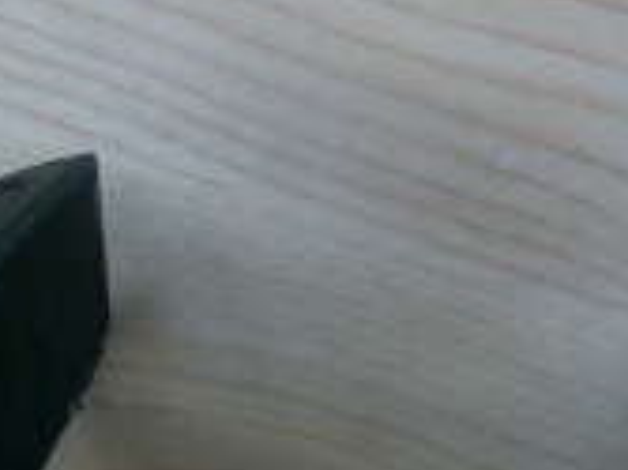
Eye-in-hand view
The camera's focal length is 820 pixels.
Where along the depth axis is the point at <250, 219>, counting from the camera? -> 11.0 cm
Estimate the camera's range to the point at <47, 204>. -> 7.9 cm
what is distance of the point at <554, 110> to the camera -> 11.4 cm
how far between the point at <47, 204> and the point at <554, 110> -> 7.1 cm
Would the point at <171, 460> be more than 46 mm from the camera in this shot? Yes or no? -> yes
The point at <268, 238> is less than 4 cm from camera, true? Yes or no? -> no
